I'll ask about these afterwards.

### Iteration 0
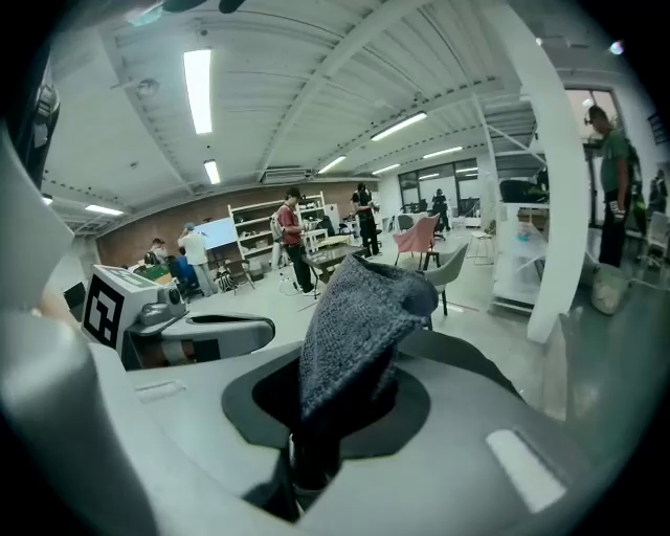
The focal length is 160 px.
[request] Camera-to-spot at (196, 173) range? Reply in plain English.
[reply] The estimated depth of the spot at (196, 173) from the camera is 2.77 meters.
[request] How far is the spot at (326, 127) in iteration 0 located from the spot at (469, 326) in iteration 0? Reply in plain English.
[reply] distance from the spot at (326, 127) in iteration 0 to the spot at (469, 326) in iteration 0 is roughly 3.83 meters
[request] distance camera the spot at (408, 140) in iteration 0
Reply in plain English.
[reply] The spot at (408, 140) in iteration 0 lies at roughly 3.50 meters from the camera.

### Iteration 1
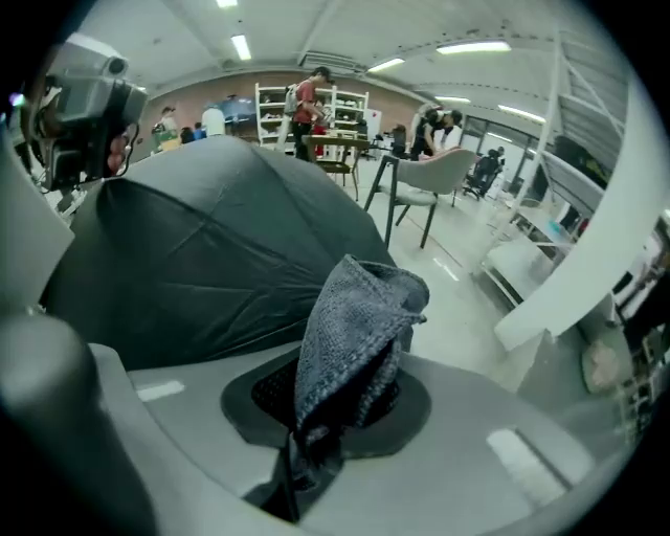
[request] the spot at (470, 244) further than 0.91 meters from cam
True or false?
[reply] true
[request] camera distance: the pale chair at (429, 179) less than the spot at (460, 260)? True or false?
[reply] true
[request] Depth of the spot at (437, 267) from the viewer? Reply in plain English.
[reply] The distance from the camera to the spot at (437, 267) is 1.07 meters.
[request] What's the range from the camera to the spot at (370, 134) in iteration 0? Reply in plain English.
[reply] The range from the camera to the spot at (370, 134) in iteration 0 is 2.89 meters.

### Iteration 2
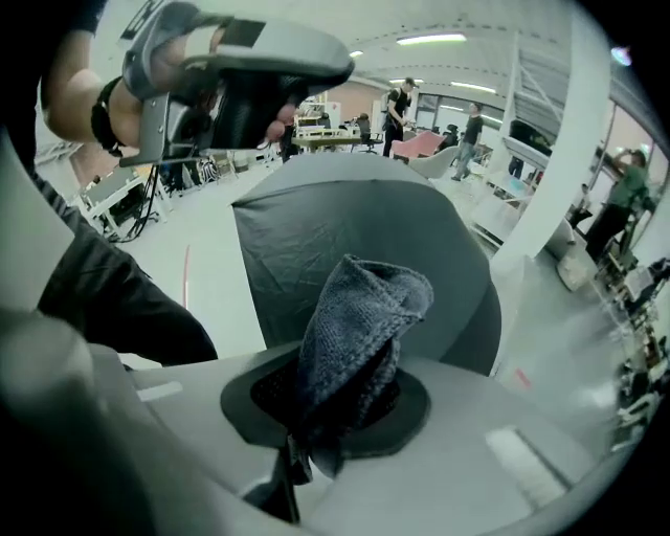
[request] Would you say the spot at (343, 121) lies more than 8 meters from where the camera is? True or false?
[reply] false
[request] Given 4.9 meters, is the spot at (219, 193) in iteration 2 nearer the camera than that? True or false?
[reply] true
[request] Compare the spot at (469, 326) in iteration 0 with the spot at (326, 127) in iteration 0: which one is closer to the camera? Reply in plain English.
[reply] Comparing the spot at (469, 326) in iteration 0 and the spot at (326, 127) in iteration 0, the smaller distance from the camera belongs to the spot at (469, 326) in iteration 0.
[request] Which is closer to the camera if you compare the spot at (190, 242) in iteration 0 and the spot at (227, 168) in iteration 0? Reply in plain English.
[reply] Between the spot at (190, 242) in iteration 0 and the spot at (227, 168) in iteration 0, the one closer to the camera is the spot at (190, 242) in iteration 0.
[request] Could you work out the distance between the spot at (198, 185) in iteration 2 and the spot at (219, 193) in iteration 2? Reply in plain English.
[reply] Measured in 3D, the distance from the spot at (198, 185) in iteration 2 to the spot at (219, 193) in iteration 2 is 1.31 meters.
